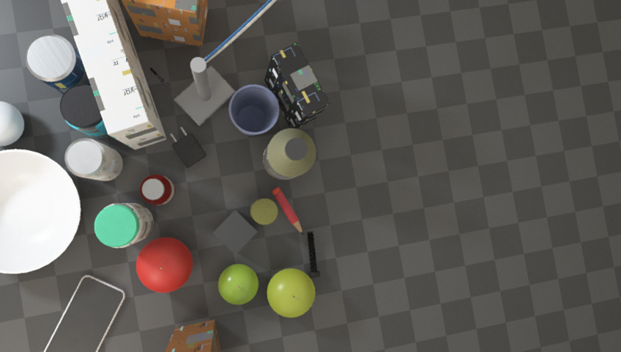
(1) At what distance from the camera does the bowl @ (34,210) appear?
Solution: 0.87 m
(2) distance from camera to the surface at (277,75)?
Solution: 0.81 m
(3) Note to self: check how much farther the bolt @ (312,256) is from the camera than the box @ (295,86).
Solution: 0.14 m
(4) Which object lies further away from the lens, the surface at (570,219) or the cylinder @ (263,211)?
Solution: the surface at (570,219)
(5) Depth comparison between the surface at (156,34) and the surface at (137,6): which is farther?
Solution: the surface at (156,34)
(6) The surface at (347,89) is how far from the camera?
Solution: 0.96 m
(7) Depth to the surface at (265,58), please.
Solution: 0.94 m
